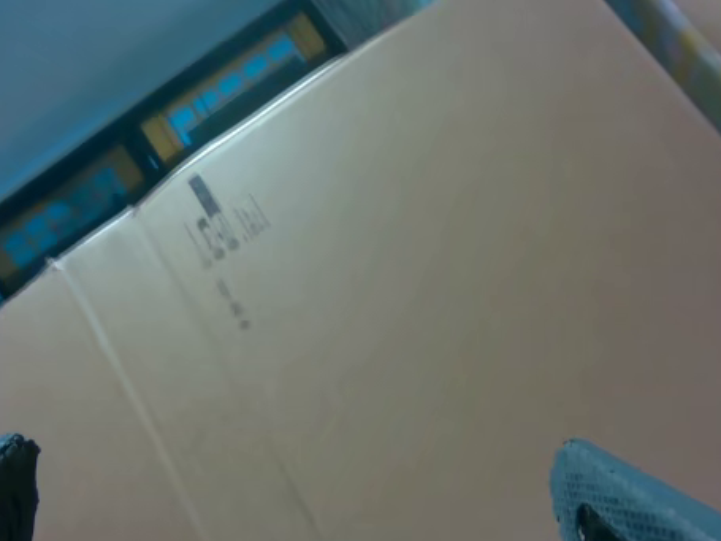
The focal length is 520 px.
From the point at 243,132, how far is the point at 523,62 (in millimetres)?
382

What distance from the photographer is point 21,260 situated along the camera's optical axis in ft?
7.068

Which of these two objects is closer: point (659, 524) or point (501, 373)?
point (659, 524)

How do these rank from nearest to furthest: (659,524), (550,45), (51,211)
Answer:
(659,524), (550,45), (51,211)

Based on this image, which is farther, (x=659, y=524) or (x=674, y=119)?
(x=674, y=119)

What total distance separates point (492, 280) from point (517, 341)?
0.080 metres

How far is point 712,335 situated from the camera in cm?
61.7

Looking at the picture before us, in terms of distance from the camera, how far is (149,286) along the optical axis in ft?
2.308

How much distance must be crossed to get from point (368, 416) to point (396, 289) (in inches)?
6.41

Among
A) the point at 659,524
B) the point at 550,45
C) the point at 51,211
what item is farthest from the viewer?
the point at 51,211

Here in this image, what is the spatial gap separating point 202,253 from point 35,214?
6.363 ft

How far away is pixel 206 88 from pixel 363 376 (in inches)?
73.82

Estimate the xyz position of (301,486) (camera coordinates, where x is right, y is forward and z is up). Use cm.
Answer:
(-7.5, 64.4, -27.3)

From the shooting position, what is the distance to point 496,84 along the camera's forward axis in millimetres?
685

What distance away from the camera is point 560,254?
647 millimetres

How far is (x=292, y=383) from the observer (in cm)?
66.2

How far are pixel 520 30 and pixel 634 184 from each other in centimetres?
24.4

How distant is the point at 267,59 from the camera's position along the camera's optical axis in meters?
2.133

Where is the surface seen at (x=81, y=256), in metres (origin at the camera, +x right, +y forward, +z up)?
(-0.414, 0.723, 0.021)

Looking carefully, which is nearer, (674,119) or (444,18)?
(674,119)

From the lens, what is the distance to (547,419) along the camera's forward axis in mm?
622

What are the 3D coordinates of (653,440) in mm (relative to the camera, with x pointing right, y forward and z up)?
(326, 608, -190)

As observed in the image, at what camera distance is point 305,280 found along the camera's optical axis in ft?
2.221
